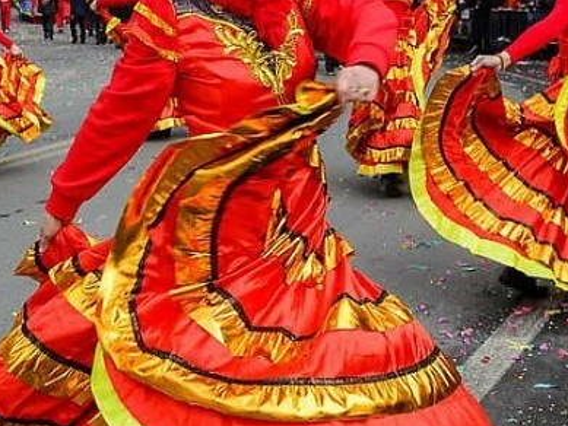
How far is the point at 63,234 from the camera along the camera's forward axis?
290 cm

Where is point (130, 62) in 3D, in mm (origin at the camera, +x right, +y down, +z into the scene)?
(-396, -390, 2621)

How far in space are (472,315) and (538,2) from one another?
673 inches

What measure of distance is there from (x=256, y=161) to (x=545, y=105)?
3.27 m

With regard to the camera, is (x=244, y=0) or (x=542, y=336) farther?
(x=542, y=336)

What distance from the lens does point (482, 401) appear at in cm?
404

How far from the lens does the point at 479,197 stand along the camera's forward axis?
198 inches

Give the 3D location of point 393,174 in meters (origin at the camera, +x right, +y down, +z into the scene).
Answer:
(0.84, -0.30, 7.99)

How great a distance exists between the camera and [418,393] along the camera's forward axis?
2430 mm

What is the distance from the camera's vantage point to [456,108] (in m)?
5.11

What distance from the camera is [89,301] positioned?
2712 millimetres

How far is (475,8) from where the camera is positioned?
73.8 ft

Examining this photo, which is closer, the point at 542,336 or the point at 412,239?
the point at 542,336

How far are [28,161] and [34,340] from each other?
7115mm

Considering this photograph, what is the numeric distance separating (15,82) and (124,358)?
6729 mm

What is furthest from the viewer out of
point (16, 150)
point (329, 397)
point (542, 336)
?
point (16, 150)

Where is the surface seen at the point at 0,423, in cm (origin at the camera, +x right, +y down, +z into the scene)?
(-79, 58, 286)

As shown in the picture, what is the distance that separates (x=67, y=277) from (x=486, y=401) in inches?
75.8

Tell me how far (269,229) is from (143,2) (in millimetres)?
675

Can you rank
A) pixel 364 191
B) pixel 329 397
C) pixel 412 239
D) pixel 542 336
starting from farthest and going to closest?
1. pixel 364 191
2. pixel 412 239
3. pixel 542 336
4. pixel 329 397

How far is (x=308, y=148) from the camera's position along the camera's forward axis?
2653 millimetres

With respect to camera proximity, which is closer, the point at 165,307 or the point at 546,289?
the point at 165,307

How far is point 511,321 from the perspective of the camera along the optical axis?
5005 mm
